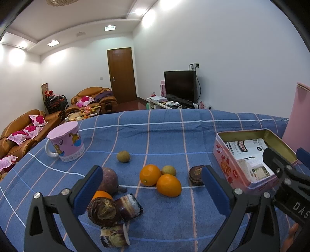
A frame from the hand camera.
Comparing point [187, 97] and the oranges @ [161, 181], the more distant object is point [187, 97].
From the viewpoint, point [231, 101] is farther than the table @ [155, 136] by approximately 768 millimetres.
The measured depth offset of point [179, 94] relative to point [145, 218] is 1603 millimetres.
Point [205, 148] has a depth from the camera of 263 millimetres.
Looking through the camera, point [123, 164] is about 248 millimetres away.
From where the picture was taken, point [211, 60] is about 1127 millimetres away.
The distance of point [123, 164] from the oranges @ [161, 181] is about 110 millimetres.
